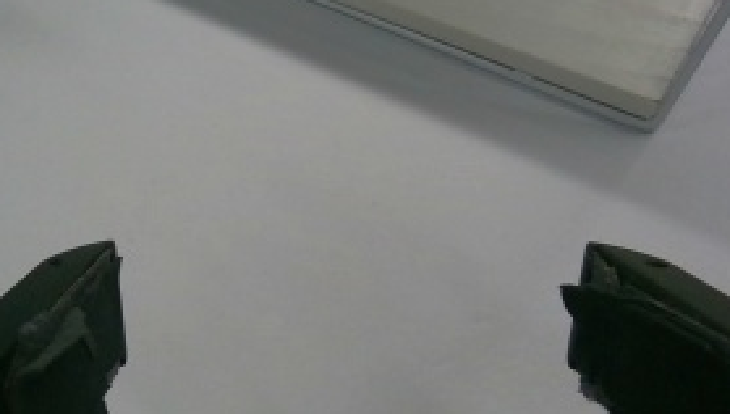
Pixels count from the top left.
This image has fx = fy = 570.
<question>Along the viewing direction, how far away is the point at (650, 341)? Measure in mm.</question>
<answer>81 mm</answer>
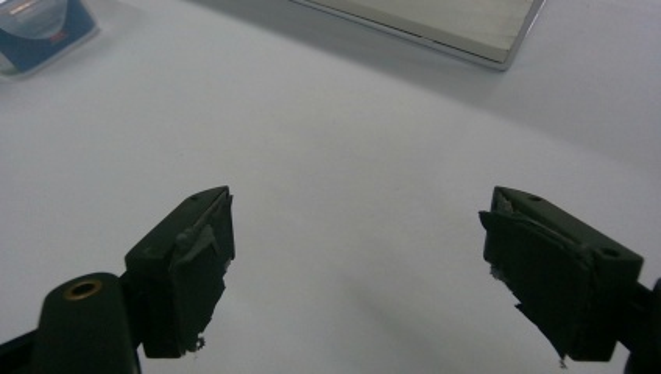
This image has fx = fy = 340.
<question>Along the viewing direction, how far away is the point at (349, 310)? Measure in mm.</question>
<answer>153 mm</answer>
